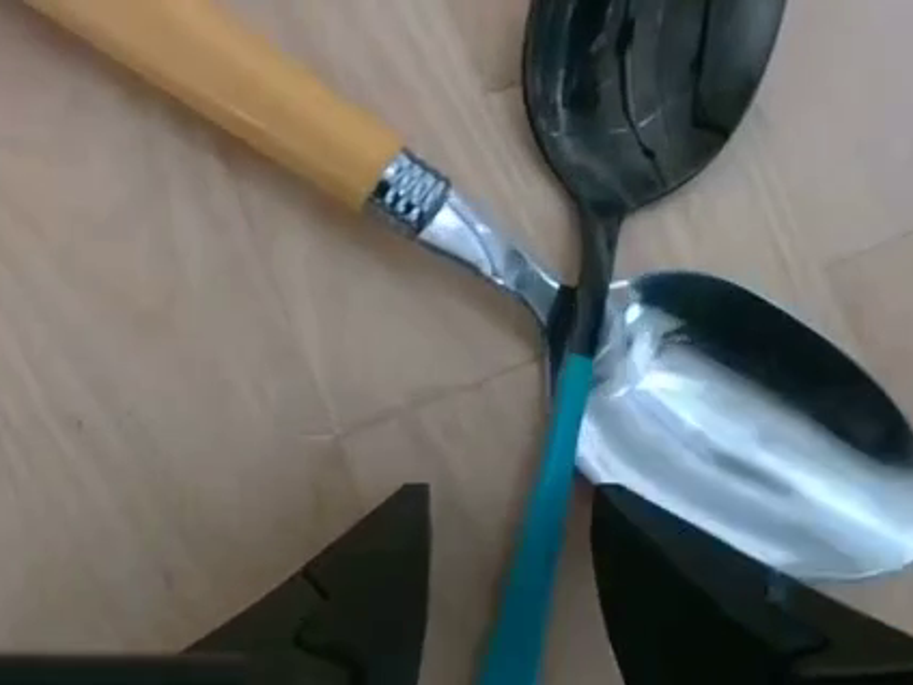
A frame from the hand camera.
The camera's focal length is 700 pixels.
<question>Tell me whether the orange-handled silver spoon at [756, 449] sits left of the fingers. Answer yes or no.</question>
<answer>No.</answer>
